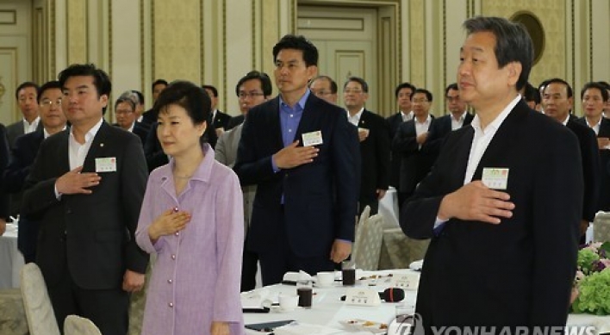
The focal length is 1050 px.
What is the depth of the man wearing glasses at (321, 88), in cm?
793.8
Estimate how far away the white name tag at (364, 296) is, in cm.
384.8
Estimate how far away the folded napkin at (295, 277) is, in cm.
435.2
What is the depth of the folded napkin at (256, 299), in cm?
387.1
